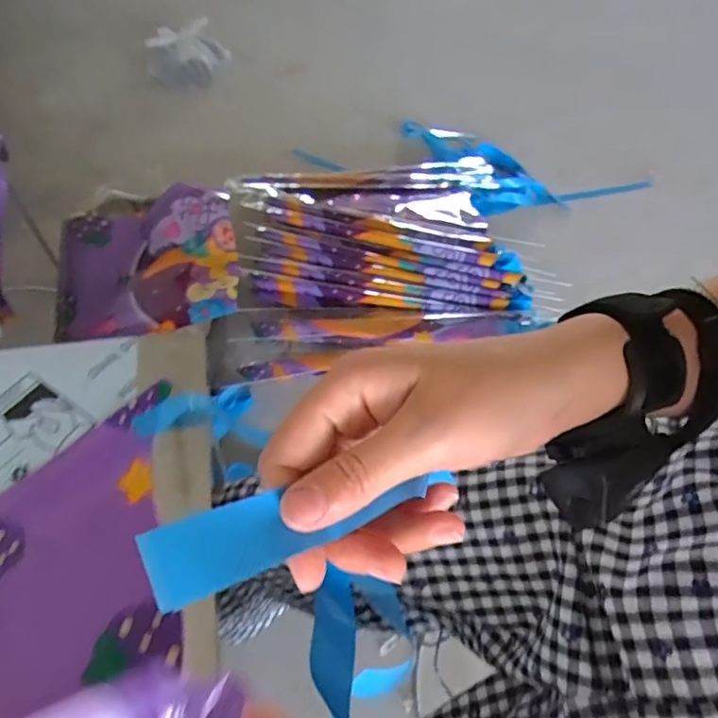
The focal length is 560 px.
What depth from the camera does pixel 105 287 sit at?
94.3cm

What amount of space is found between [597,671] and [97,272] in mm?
916

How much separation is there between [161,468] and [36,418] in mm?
129

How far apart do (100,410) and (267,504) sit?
1.251 feet

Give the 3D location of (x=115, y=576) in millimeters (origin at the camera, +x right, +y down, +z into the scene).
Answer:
(-188, 168, 429)

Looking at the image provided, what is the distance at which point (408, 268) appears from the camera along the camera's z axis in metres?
1.141

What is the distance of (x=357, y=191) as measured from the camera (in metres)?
1.438

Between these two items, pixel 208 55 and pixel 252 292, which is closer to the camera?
pixel 252 292

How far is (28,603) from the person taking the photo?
0.414 m

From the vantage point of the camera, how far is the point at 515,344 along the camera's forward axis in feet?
0.723

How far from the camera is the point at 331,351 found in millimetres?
1019

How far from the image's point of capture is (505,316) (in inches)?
42.10

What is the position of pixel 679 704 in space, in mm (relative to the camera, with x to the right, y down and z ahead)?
(171, 184, 296)

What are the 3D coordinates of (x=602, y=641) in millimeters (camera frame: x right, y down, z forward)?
(160, 186, 366)

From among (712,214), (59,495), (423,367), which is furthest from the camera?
(712,214)

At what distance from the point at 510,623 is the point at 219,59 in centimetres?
196.8

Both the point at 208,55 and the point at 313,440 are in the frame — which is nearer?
the point at 313,440

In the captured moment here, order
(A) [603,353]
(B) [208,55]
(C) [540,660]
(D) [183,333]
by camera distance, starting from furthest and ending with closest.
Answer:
(B) [208,55] > (D) [183,333] > (C) [540,660] > (A) [603,353]

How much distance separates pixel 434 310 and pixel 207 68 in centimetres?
133.0

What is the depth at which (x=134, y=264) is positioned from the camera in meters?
0.989

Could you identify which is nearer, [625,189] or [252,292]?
[252,292]

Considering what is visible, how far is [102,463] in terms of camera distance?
477mm

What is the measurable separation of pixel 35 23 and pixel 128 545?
160.4 cm
